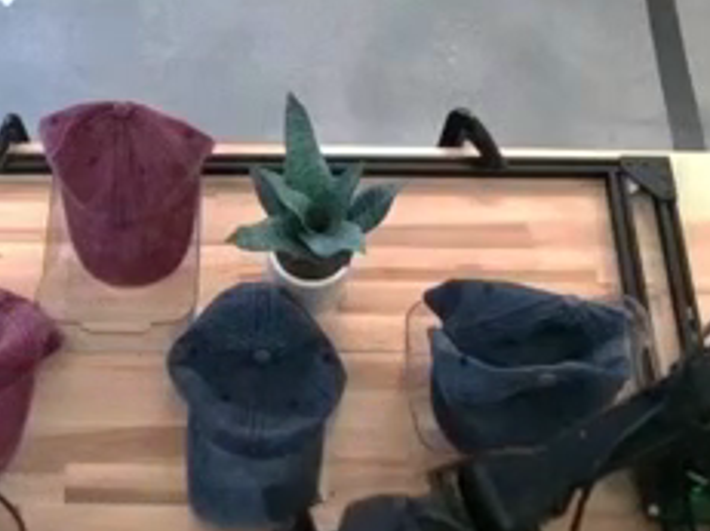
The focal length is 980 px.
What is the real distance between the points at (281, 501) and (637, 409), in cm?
29.3
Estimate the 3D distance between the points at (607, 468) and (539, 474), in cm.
5.2
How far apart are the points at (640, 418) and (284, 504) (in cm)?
29.1
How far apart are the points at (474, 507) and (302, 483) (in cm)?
15.2
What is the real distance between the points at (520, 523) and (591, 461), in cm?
7.3
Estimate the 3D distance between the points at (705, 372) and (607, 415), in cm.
7.5
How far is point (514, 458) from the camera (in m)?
0.756
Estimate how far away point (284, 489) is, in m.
0.827
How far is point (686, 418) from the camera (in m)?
0.676
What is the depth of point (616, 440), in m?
0.708
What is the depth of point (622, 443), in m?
0.705
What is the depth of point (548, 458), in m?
0.742
